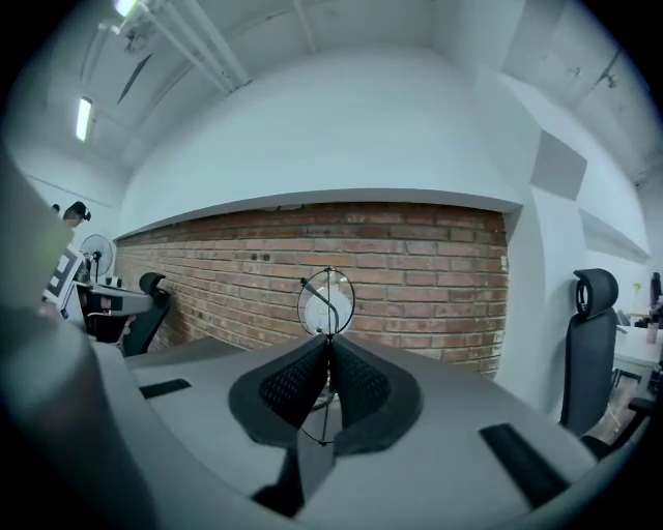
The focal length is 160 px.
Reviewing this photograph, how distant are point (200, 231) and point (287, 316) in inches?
31.16

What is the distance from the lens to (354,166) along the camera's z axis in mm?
482

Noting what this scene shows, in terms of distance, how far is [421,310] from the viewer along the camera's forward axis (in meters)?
0.512

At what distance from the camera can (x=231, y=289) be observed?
692 mm

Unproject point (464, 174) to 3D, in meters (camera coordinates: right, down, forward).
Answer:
(0.458, -0.310, 0.400)

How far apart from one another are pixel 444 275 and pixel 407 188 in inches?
13.42

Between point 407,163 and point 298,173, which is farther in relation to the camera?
point 298,173

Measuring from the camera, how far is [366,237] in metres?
0.585

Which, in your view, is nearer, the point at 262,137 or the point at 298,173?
the point at 298,173

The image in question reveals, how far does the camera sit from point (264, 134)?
0.606 metres

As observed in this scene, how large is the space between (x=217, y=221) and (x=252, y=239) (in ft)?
1.070

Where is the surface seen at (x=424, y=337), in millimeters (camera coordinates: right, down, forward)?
(339, 272, 496)

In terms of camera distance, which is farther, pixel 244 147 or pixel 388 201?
pixel 244 147

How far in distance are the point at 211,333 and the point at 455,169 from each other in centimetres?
132.6

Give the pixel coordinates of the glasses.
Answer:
(328,301)

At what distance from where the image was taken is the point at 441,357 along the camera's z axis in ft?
1.540

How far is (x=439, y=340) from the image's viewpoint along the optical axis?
482mm

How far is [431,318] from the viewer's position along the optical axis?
1.641ft
